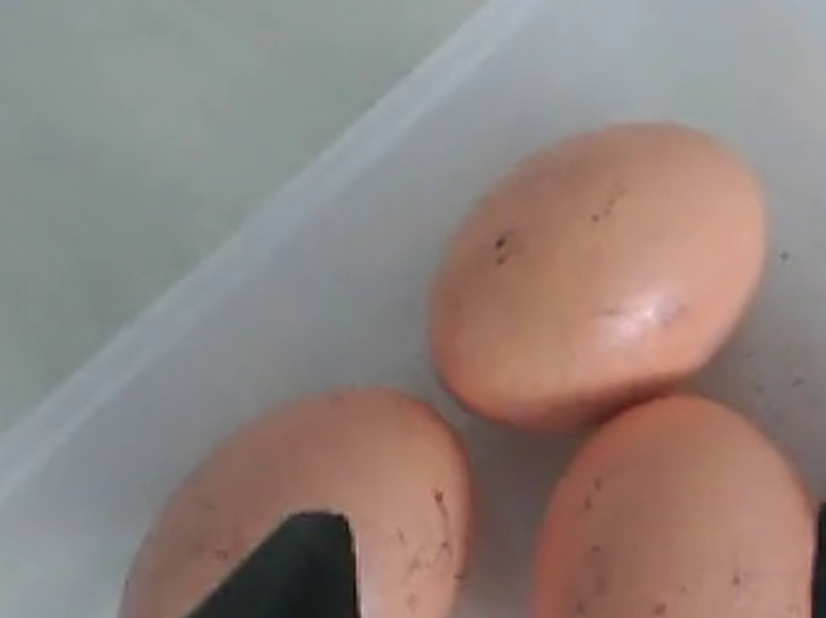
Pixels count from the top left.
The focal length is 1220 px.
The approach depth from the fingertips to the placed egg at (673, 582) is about 0.028 metres.
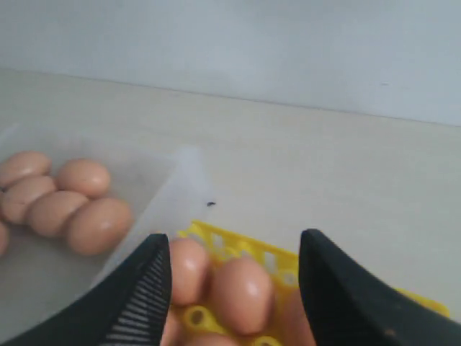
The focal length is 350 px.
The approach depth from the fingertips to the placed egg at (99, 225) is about 0.162 metres.
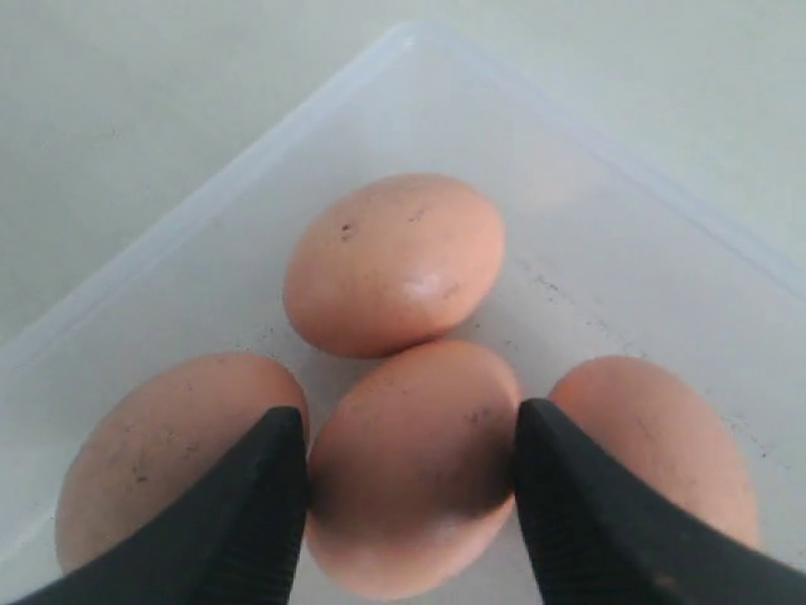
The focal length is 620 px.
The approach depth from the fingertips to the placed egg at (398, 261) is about 0.024 metres.
